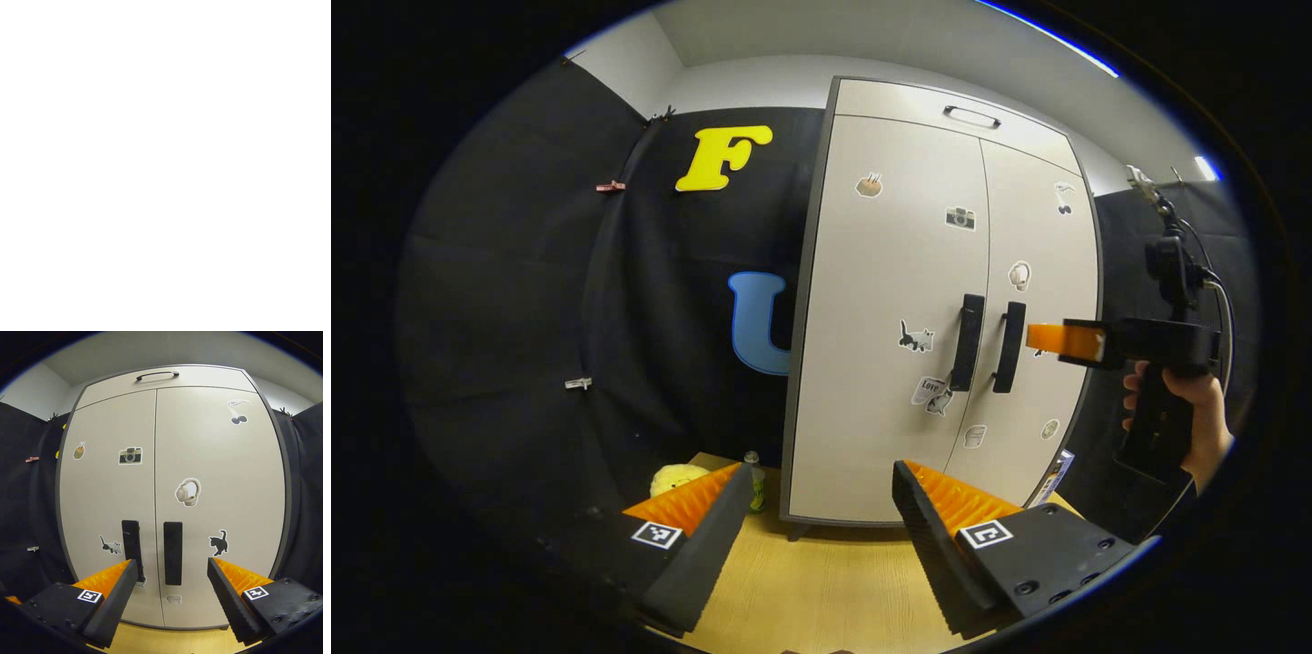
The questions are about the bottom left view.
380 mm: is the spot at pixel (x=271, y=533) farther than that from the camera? no
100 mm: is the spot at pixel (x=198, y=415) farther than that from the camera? yes
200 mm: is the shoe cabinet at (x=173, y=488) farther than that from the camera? yes
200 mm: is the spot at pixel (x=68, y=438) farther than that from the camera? yes
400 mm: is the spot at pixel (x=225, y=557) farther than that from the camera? no
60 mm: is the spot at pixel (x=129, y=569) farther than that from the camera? yes
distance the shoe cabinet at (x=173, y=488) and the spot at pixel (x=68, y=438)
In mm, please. 318 mm
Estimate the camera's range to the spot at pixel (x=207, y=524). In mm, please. 228 mm
